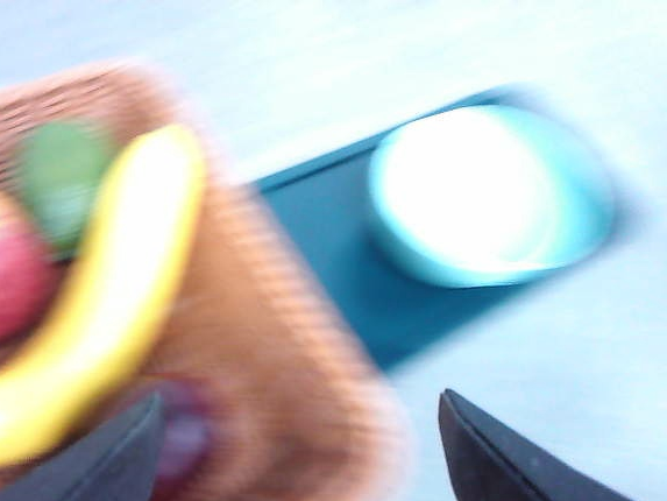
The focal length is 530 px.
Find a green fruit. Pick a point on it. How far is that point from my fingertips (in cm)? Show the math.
Where the fingertips would meet: at (307, 407), depth ≈ 12.3 cm
Green fruit: at (62, 175), depth ≈ 27.5 cm
Forward = object depth − fingertip depth = 27.5 − 12.3 = 15.2 cm
Right of the fingertips ≈ -12.6 cm
Down from the fingertips ≈ -8.4 cm
Distance = √(forward² + right² + down²) = √(15.2² + (-12.6)² + (-8.4)²) = 21.5 cm
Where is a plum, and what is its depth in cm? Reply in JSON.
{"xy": [184, 437], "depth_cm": 21.8}
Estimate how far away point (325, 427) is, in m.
0.254
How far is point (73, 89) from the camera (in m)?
0.307
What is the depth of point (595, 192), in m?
0.406
